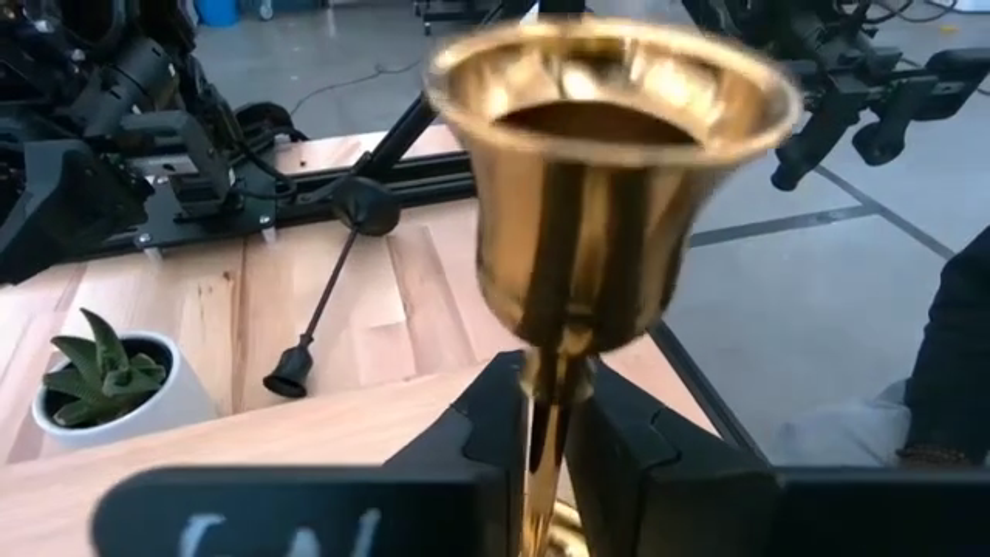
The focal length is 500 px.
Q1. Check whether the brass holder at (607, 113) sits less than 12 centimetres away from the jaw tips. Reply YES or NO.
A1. YES.

